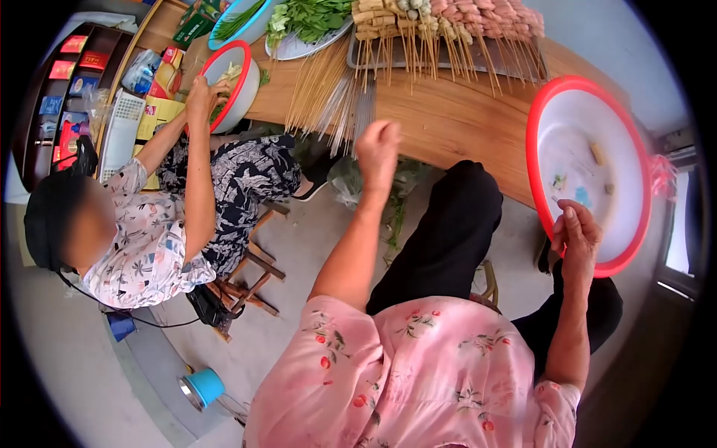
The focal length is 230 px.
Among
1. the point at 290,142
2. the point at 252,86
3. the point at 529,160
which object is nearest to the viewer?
the point at 529,160

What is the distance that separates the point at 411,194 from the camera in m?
0.719

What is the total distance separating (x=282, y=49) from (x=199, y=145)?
0.432 m

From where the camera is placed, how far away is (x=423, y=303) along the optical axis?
0.989 ft

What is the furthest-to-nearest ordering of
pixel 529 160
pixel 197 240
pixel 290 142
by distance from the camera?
pixel 290 142 → pixel 197 240 → pixel 529 160

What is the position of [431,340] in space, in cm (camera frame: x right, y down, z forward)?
(9.7, 14.8, 25.1)

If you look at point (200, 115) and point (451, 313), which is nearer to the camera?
point (451, 313)

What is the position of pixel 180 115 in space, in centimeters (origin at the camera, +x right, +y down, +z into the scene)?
(-53.3, -32.9, 49.6)

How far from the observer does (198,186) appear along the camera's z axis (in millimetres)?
395

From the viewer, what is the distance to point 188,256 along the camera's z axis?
411mm

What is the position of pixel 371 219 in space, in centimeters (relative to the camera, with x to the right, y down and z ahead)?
(2.7, -0.5, 34.3)

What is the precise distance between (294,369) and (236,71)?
0.892 metres

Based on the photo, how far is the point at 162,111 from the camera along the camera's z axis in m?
0.721

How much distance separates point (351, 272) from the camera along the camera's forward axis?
1.108 ft

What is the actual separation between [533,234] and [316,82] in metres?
0.821

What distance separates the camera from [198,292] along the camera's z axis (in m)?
0.746

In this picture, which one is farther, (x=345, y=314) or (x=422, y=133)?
(x=422, y=133)

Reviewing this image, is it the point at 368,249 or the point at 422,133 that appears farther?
the point at 422,133

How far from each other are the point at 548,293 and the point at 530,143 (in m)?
0.612

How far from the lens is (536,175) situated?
0.267 meters

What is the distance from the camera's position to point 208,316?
2.339ft

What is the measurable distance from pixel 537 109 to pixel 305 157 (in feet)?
2.720

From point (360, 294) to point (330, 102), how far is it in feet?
1.476
